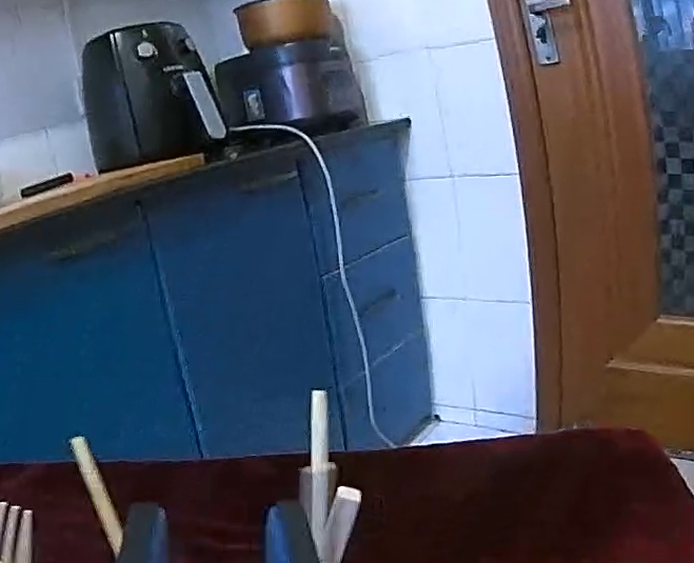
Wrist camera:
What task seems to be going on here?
The gripper seems to be working with thin sticks over a dark red surface.
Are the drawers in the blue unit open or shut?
Shut
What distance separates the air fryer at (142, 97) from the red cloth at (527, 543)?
3.5 ft
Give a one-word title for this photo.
Kitchen
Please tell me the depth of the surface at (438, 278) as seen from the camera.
5.3 ft
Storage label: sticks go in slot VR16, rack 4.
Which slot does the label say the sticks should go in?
Slot VR16
